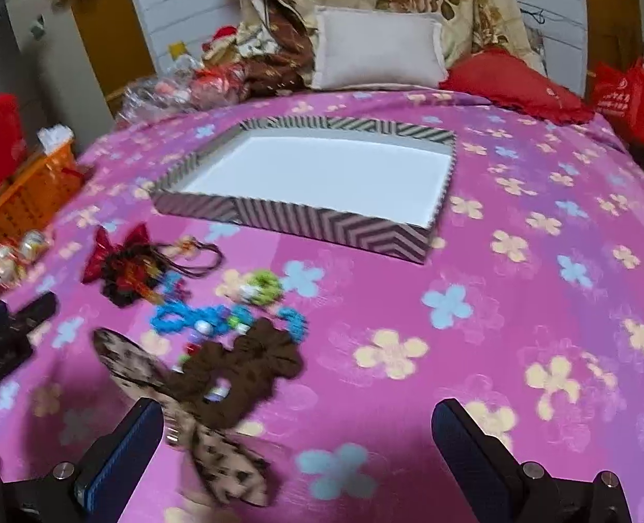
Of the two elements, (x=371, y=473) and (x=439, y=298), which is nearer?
(x=371, y=473)

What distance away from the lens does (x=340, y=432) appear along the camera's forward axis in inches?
6.31

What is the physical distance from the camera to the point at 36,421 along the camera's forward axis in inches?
6.60

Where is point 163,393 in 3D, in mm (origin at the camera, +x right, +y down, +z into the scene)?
(-93, 75, 158)

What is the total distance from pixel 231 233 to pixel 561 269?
0.319m

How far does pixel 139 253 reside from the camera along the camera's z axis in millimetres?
275

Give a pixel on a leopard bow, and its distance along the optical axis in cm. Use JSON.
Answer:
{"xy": [206, 440], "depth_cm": 14.0}

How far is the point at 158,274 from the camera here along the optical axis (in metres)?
0.266

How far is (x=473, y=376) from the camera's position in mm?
175

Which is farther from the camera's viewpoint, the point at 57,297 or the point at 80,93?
the point at 80,93

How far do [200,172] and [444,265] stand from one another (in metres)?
0.346

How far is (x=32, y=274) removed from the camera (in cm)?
33.7

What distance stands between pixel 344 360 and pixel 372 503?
0.091m

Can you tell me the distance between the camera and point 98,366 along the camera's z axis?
8.18 inches

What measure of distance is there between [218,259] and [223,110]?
2.070ft

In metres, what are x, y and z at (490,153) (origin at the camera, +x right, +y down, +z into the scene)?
(0.244, -0.164, 0.400)

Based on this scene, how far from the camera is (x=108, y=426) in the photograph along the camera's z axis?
0.168 metres

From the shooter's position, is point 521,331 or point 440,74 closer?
point 521,331
